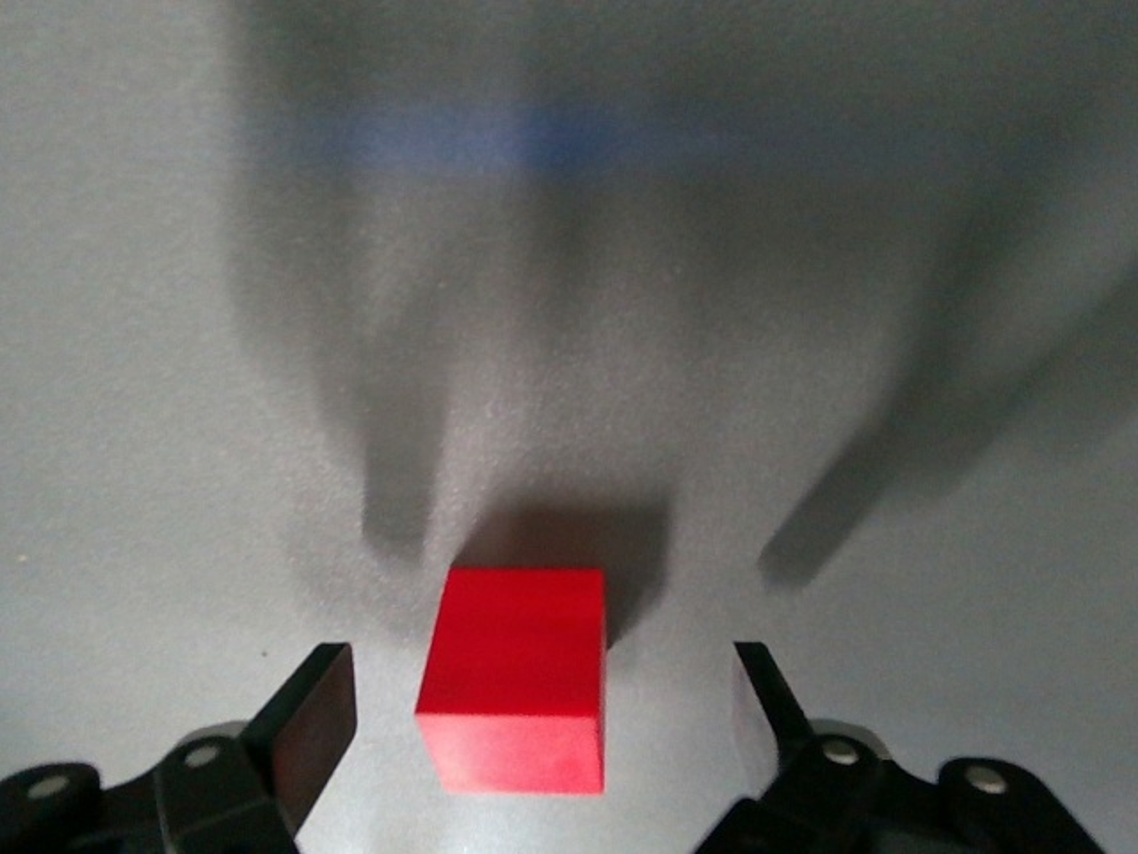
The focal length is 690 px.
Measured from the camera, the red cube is 13.5 centimeters away.
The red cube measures 3.6 centimeters across.
